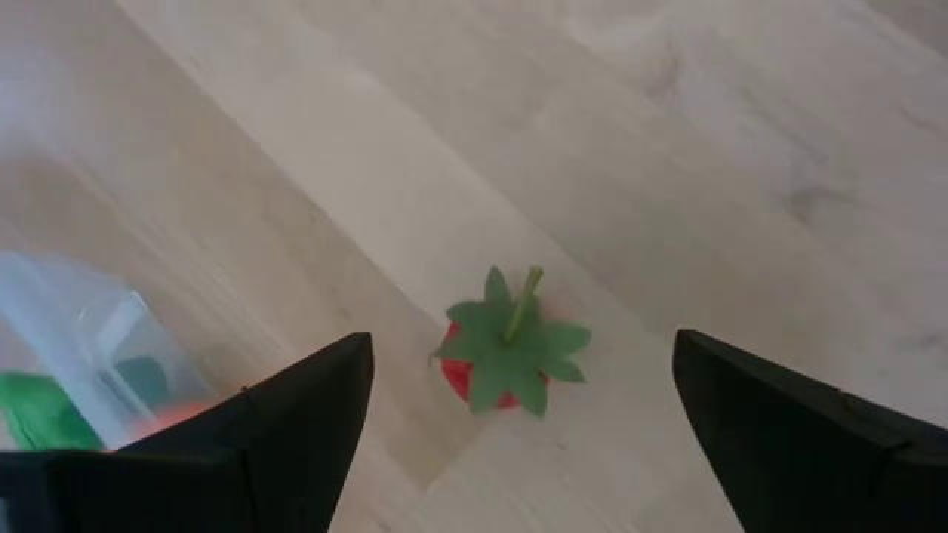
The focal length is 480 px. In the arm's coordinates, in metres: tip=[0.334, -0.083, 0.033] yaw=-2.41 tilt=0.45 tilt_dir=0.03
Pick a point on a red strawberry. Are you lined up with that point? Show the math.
Red strawberry: at (504, 363)
Spot straight below the gripper: (556, 320)
Gap right in the picture: about -0.012 m
Gap up in the picture: about -0.010 m
Picture right, in the arm's axes = (cos(yaw), sin(yaw)) = (cos(-2.41), sin(-2.41)) = (-0.744, -0.668)
Picture up, in the arm's axes = (-sin(yaw), cos(yaw)) = (0.668, -0.744)
Move = gap right * picture right + gap up * picture up = -0.012 * (-0.744, -0.668) + (-0.010) * (0.668, -0.744) = (0.002, 0.015) m
Goal = tip + move = (0.334, -0.083) + (0.002, 0.015) = (0.336, -0.068) m
Length of the move = sqrt(0.002^2 + 0.015^2) = 0.015 m
Lined up (within 0.02 m)? 0.015 < 0.02, so yes
